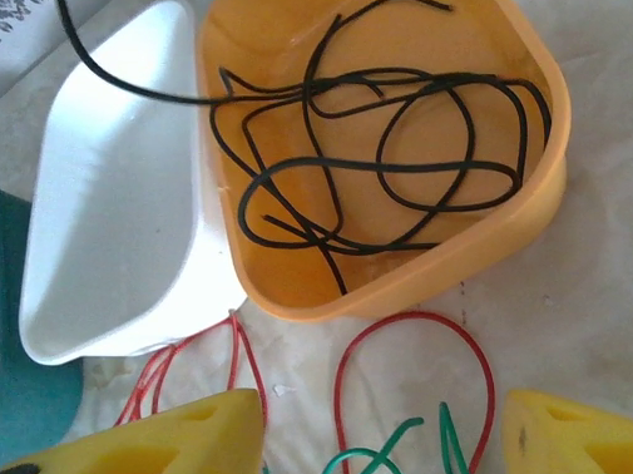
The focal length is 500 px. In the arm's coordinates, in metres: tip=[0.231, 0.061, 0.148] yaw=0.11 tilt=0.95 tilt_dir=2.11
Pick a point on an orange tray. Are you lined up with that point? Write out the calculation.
Orange tray: pixel (535, 216)
Spot straight below the gripper: (546, 417)
Gap right in the image ≈ 0.014 m (measured in the arm's xy plane; from this camera angle, the point appears left of the landing spot)
Gap up in the image ≈ 0.074 m
Image right, in the arm's axes = (cos(yaw), sin(yaw)) = (cos(0.11), sin(0.11)) = (0.994, 0.110)
Image up, in the arm's axes = (-sin(yaw), cos(yaw)) = (-0.110, 0.994)
Move = gap right × image right + gap up × image up = 0.014 × (0.994, 0.110) + 0.074 × (-0.110, 0.994) = (0.006, 0.075) m
Target = tip + move = (0.231, 0.061) + (0.006, 0.075) = (0.237, 0.136) m
Length of the move = √(0.006² + 0.075²) = 0.075 m
Lined up (within 0.02 m)? 0.075 ≥ 0.02, so no
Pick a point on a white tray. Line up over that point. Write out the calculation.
White tray: pixel (104, 210)
Spot straight below the gripper: (546, 417)
Gap right in the image ≈ -0.320 m
Gap up in the image ≈ 0.159 m
Image right, in the arm's axes = (cos(yaw), sin(yaw)) = (cos(0.11), sin(0.11)) = (0.994, 0.110)
Image up, in the arm's axes = (-sin(yaw), cos(yaw)) = (-0.110, 0.994)
Move = gap right × image right + gap up × image up = -0.320 × (0.994, 0.110) + 0.159 × (-0.110, 0.994) = (-0.336, 0.123) m
Target = tip + move = (0.231, 0.061) + (-0.336, 0.123) = (-0.105, 0.184) m
Length of the move = √((-0.336)² + 0.123²) = 0.358 m
Lined up before the move (within 0.02 m)? 0.358 ≥ 0.02, so no
